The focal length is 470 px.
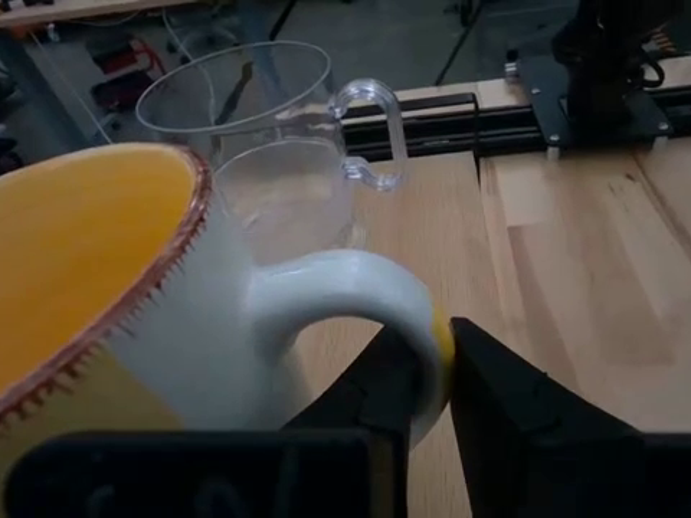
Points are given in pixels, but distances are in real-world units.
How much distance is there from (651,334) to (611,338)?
0.028m

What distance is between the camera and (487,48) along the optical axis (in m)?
2.669

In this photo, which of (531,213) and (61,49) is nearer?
(531,213)

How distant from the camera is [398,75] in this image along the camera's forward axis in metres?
2.672

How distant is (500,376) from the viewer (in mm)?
73

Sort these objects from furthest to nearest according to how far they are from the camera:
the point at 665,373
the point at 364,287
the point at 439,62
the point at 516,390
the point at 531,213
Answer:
the point at 439,62
the point at 531,213
the point at 665,373
the point at 364,287
the point at 516,390

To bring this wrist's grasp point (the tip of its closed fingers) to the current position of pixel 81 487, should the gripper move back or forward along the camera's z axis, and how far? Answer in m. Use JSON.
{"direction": "back", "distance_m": 0.071}

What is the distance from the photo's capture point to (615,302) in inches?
13.08

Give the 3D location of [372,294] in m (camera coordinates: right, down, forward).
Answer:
(0.005, 0.007, 0.087)

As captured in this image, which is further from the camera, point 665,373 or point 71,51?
point 71,51

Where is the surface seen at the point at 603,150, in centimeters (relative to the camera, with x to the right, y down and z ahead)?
(27.3, -11.5, 46.6)

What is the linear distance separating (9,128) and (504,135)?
3450 millimetres

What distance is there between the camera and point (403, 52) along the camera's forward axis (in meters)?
2.895

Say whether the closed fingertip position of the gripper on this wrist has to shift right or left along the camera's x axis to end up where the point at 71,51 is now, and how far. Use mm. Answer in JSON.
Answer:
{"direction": "left", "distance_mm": 1787}

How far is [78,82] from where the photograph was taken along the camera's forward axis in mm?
3122

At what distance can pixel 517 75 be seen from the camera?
0.585m

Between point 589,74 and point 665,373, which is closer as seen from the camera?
point 665,373

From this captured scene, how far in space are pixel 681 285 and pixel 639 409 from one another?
119 mm

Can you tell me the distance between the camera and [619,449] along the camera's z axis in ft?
0.127

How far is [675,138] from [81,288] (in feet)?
1.787

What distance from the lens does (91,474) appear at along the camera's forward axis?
0.036m

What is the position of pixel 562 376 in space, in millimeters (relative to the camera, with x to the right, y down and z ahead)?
(147, 80, 301)

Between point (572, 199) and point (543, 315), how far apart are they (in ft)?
0.485

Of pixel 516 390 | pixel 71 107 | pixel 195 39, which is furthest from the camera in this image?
pixel 195 39

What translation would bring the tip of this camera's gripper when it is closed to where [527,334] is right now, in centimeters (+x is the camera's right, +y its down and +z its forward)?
(11.2, 3.5, 22.2)

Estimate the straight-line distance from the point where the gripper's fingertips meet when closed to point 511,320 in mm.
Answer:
257

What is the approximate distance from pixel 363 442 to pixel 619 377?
32.0cm
